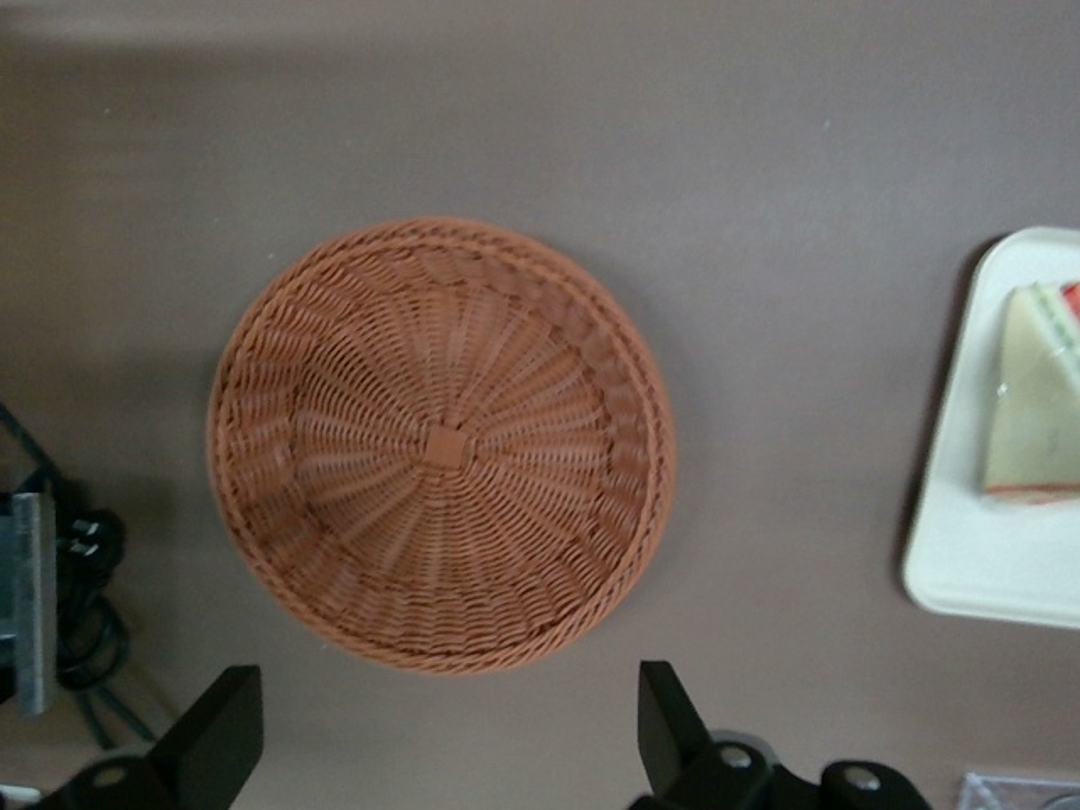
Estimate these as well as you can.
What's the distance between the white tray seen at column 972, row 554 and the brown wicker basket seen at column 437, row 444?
38.5 cm
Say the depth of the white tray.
46.0 cm
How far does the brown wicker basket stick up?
5.8 cm
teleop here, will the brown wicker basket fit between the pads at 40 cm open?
yes
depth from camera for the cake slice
42.3 cm
